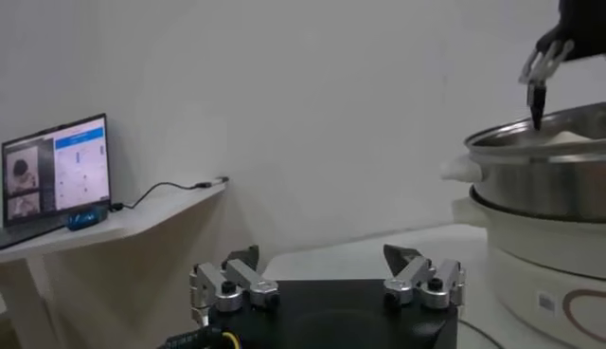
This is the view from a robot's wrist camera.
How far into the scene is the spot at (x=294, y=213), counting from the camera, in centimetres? 79 centimetres
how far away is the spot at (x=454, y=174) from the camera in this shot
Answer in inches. 15 inches
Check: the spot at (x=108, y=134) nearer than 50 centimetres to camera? no
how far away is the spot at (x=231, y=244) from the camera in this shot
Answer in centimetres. 84 centimetres
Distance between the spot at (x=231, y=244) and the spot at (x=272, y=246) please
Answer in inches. 4 inches
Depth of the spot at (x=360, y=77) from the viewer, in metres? 0.69 metres
